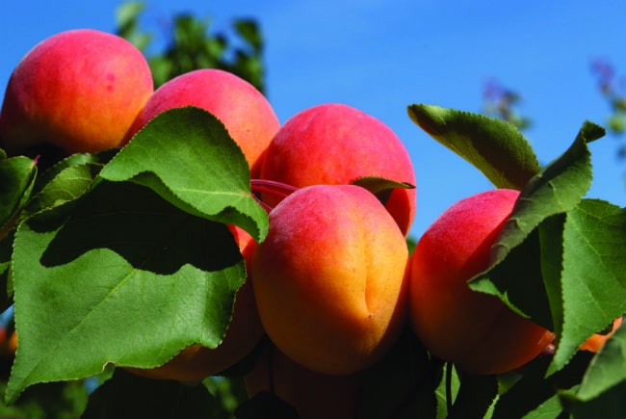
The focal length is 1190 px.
**Determine whether the apricot stem at (271, 190) or the apricot at (332, 277) is closer to the camera.
A. the apricot B. the apricot stem**
A

**Tell me how far into the scene the large green leaf at (117, 285) sits, measured from the camera.
A. 21.6 inches B. 13.2 inches C. 35.2 inches**
B

**Is it the spot at (226, 272) or the spot at (106, 60) that's farther from the camera?
A. the spot at (226, 272) B. the spot at (106, 60)**
B

**How far is the spot at (55, 109) from me, looking through this camera?
A. 8.9 inches B. 4.7 inches C. 2.5 inches D. 16.7 inches**
D

**So how far away from us is the spot at (48, 143) in this picture?
A. 6.4 inches B. 17.1 inches C. 28.0 inches D. 10.4 inches**
B

**The spot at (48, 143) is how far from the large green leaf at (117, 285)?
A. 4.6 inches B. 2.4 inches**
A

